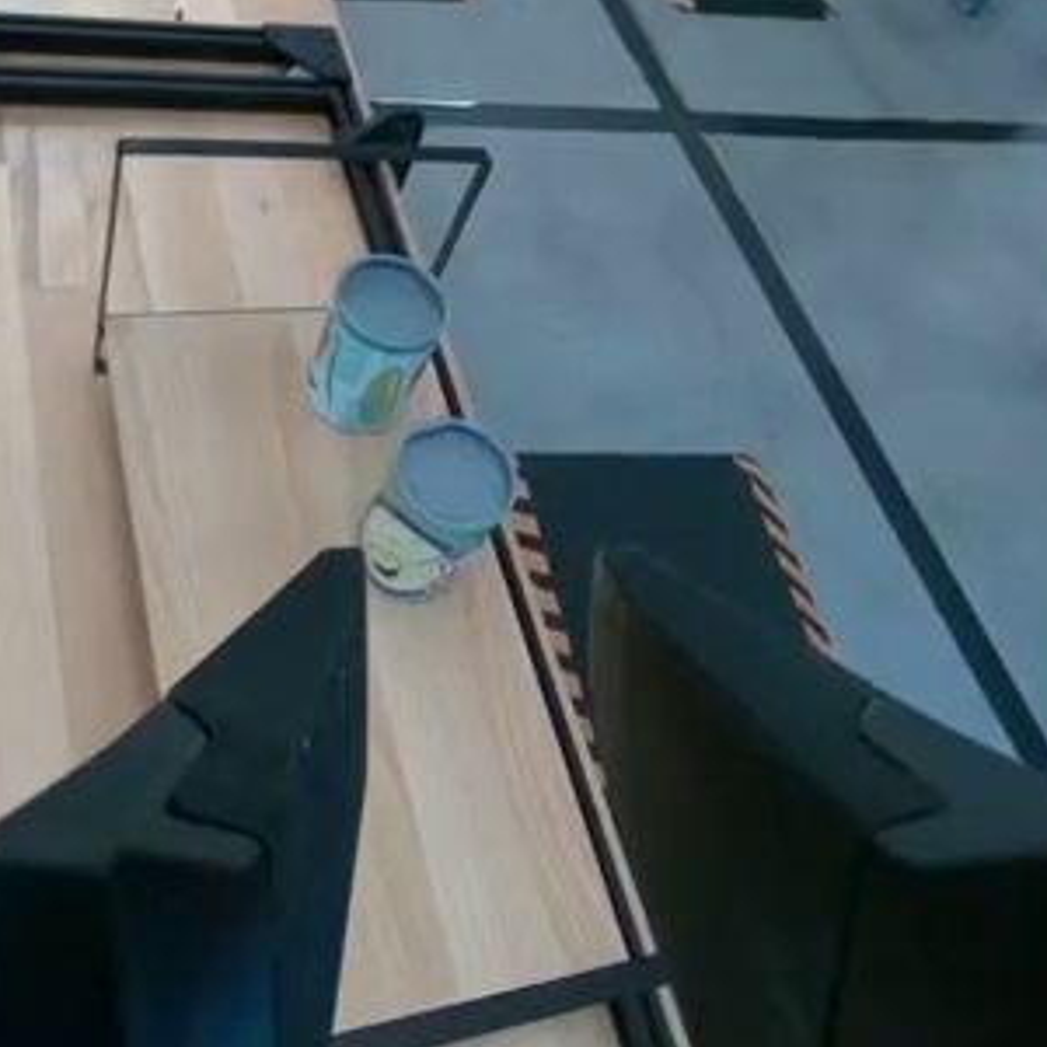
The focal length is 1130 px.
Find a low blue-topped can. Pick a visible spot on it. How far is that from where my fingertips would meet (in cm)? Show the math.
Where the fingertips would meet: at (476, 611), depth ≈ 10.9 cm
Low blue-topped can: at (382, 322), depth ≈ 60.9 cm
Forward = object depth - fingertip depth = 60.9 - 10.9 = 50.0 cm
Right of the fingertips ≈ -0.2 cm
Down from the fingertips ≈ -7.0 cm
Total distance = sqrt(forward^2 + right^2 + down^2) = sqrt(50.0^2 + (-0.2)^2 + (-7.0)^2) = 50.5 cm
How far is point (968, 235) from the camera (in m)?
2.567
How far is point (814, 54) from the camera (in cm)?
283.6
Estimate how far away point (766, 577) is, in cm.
181.4
